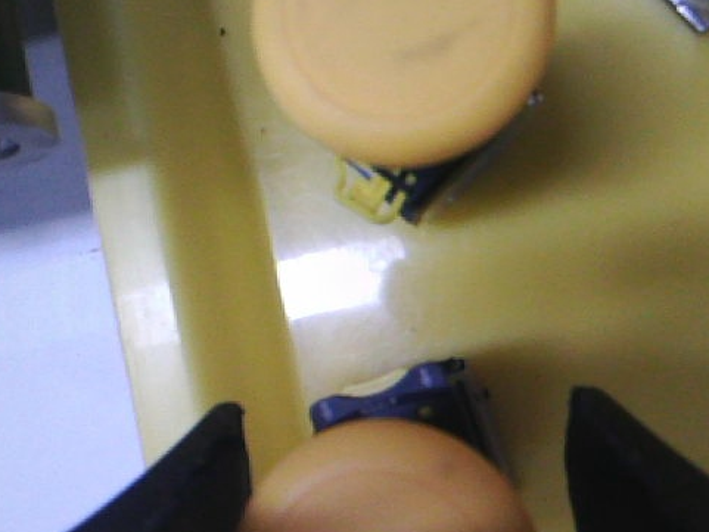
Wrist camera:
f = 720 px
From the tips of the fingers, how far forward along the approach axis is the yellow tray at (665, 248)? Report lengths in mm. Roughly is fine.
52 mm
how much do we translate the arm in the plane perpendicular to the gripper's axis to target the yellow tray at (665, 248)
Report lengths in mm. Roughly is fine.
Right: 54 mm and up: 16 mm
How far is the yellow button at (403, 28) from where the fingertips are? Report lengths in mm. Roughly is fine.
66 mm
